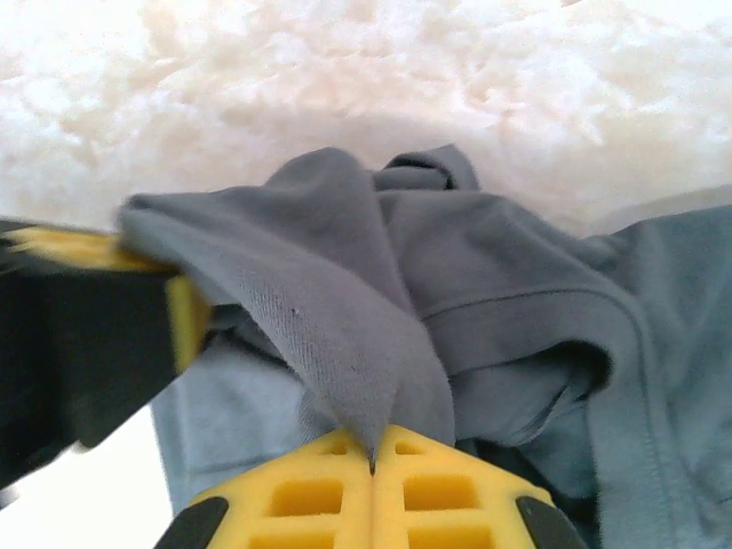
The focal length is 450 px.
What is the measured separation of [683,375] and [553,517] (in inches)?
6.78

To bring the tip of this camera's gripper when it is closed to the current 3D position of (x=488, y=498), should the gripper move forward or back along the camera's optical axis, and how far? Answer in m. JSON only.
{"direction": "back", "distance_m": 0.030}

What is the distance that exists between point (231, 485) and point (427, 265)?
0.482 feet

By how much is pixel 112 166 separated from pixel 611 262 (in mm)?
316

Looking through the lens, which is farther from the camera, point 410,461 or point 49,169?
point 49,169

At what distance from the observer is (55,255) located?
12.2cm

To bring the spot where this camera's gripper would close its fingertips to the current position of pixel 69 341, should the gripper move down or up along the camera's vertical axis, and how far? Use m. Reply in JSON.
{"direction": "up", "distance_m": 0.019}

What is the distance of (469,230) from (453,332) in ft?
0.161

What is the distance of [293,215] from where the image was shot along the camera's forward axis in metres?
0.182

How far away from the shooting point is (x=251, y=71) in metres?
0.300

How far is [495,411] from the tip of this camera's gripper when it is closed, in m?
0.106

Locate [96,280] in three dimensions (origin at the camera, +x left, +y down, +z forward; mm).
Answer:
(70, 0, 116)

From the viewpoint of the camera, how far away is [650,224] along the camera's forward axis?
219 millimetres

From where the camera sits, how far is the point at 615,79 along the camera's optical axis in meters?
0.252

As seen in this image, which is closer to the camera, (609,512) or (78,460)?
(609,512)

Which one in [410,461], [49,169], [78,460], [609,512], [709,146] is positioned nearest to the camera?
[410,461]

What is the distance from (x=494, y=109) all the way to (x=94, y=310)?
0.767 ft

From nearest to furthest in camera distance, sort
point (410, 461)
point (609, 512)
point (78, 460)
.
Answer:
1. point (410, 461)
2. point (609, 512)
3. point (78, 460)

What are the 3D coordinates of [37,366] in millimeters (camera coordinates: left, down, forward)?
(85, 23, 115)

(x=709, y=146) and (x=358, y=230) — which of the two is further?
(x=709, y=146)

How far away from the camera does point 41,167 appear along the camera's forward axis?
1.054 ft

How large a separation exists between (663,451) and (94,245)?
22.1cm

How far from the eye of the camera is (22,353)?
0.364 ft

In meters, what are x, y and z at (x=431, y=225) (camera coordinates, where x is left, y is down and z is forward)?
(-0.030, -0.025, 0.209)

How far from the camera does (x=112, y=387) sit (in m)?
0.130

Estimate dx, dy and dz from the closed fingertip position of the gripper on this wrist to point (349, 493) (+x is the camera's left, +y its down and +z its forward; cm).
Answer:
(0.3, -0.4, -2.8)

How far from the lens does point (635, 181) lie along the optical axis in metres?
0.241
